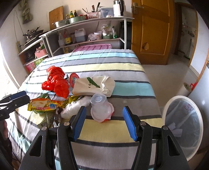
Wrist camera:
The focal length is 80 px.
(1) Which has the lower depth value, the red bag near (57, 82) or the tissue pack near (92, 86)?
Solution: red bag
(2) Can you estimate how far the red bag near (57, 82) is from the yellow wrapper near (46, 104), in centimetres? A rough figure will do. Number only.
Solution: 6
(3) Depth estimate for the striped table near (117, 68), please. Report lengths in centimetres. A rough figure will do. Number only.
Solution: 26
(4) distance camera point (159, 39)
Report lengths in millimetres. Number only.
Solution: 851
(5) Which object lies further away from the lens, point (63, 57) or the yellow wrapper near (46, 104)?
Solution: point (63, 57)
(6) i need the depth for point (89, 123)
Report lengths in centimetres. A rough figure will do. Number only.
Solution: 14
